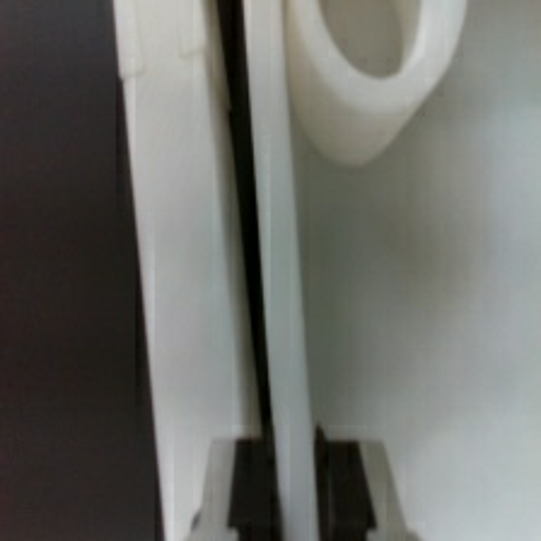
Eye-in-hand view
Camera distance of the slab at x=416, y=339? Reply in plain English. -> The camera depth at the slab at x=416, y=339 is 84 millimetres.
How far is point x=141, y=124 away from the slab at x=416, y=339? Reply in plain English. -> Straight-line distance, point x=141, y=124 to the slab at x=416, y=339: 69 millimetres.
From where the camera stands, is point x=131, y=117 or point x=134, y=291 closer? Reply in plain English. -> Looking at point x=131, y=117 and point x=134, y=291, the camera sits closer to point x=131, y=117.
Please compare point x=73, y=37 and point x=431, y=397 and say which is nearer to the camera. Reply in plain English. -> In this photo, of point x=73, y=37 and point x=431, y=397, the one closer to the camera is point x=431, y=397.
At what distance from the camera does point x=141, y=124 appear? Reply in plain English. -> The z-distance from the camera to point x=141, y=124 is 91 millimetres.
